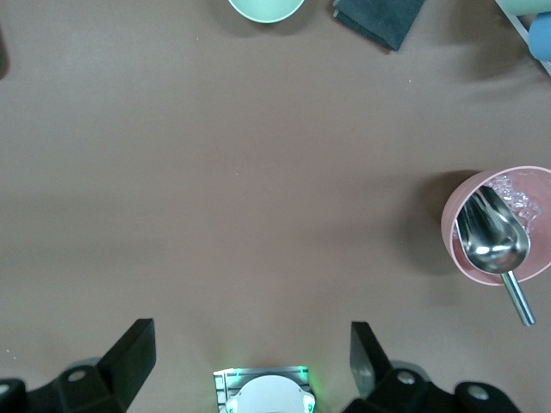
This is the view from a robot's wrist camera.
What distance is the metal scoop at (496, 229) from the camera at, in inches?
About 21.3 in
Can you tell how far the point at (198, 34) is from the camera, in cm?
About 48.7 cm
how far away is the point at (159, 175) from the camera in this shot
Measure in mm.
About 550 mm
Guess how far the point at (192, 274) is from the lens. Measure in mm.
About 610 mm
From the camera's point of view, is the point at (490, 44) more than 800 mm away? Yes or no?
No
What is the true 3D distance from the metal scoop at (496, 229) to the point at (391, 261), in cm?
About 17.7 cm
